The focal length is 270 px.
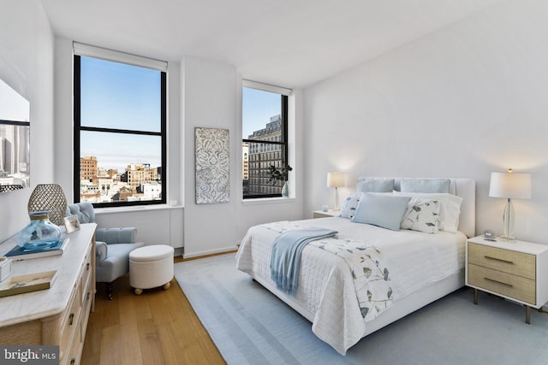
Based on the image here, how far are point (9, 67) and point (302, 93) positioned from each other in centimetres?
431

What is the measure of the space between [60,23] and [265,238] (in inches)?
129

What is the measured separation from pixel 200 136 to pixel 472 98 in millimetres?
3397

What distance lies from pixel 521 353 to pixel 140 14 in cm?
439

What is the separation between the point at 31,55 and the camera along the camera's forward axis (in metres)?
2.25

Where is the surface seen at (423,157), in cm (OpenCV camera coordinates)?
(186, -31, 330)

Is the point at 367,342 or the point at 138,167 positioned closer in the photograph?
the point at 367,342

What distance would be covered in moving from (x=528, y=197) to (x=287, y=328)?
2373 millimetres

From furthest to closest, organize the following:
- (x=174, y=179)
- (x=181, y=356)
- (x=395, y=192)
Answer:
(x=174, y=179) → (x=395, y=192) → (x=181, y=356)

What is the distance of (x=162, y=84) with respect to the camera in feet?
13.4

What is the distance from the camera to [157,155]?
4.07 m

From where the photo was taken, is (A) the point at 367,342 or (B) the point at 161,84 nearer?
(A) the point at 367,342

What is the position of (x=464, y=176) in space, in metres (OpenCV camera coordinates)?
(2.11, -0.07, 2.94)

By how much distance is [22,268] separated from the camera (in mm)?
1222

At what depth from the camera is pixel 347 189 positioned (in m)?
4.33

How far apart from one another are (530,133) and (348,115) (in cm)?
224

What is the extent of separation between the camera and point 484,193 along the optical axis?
110 inches

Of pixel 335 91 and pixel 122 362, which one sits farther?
pixel 335 91

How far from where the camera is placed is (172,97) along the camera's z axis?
13.0ft

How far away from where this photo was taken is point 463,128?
294cm

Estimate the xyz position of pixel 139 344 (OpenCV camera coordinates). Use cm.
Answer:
(-99, 118, 194)

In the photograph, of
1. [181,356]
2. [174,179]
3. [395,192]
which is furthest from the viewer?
[174,179]

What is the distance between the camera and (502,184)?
7.88ft
